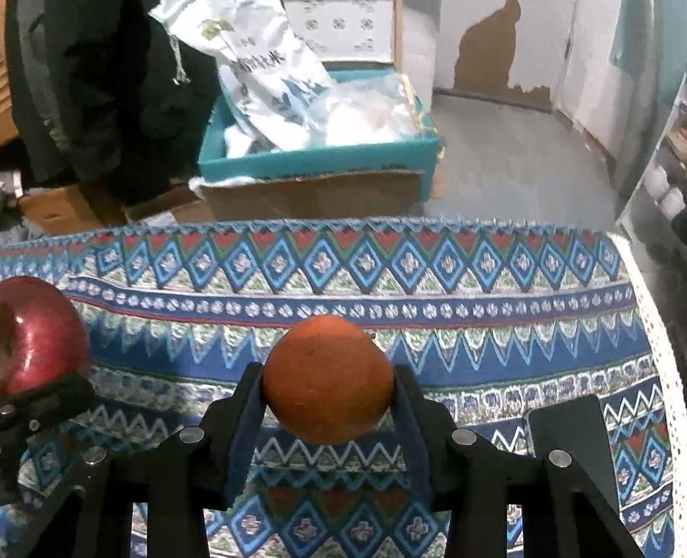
> Of the point at (201, 241) and the point at (516, 58), which is a longer way from the camera?
the point at (516, 58)
> What's the 3D distance the point at (201, 241) to the point at (528, 283) in inches?
11.7 inches
> Can you tell how far the point at (592, 243) is from the camera in inches?
10.6 inches
> Need the camera-distance difference: the point at (328, 132) minus the point at (528, 283). (Unit: inches)
7.6 inches
> Depth check: which is nearer the camera, the point at (243, 11) or the point at (286, 387)?
the point at (286, 387)
